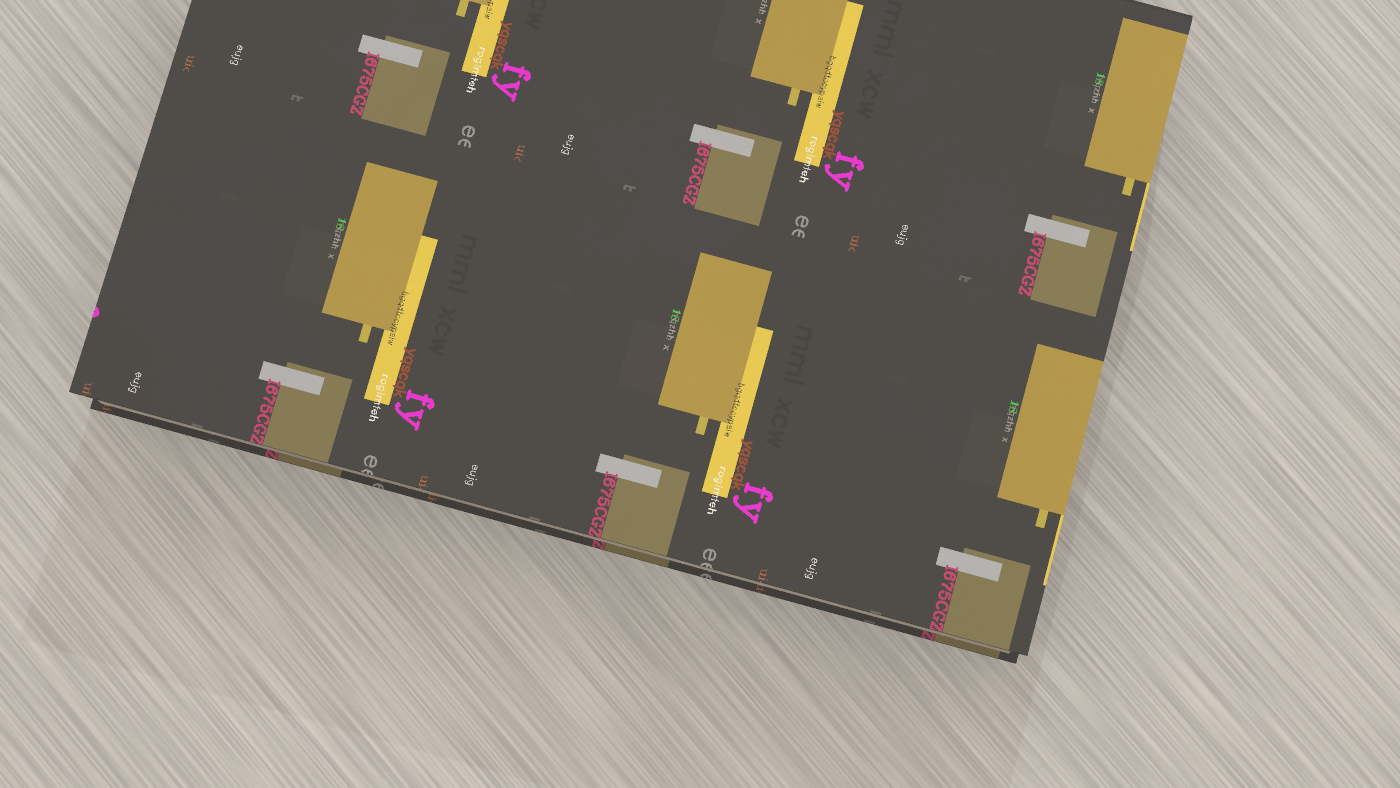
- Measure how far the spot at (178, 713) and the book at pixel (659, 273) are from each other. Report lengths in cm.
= 13.0
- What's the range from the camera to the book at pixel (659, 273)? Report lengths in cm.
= 60.1
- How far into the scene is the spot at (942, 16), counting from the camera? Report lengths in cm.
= 60.9
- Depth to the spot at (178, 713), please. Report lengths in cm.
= 60.9
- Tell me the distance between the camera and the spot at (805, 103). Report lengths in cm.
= 60.7
